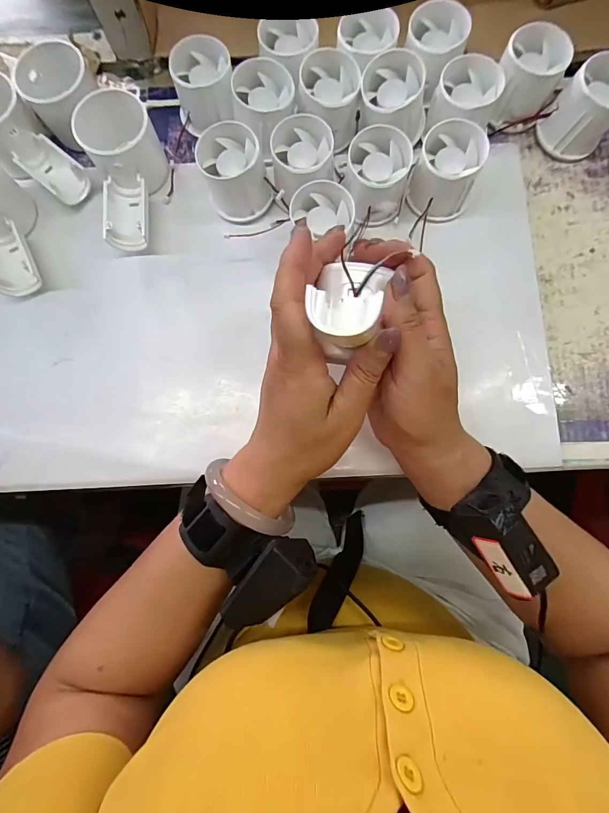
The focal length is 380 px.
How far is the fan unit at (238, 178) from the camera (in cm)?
32.6
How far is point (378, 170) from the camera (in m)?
0.300
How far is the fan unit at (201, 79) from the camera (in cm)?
34.7
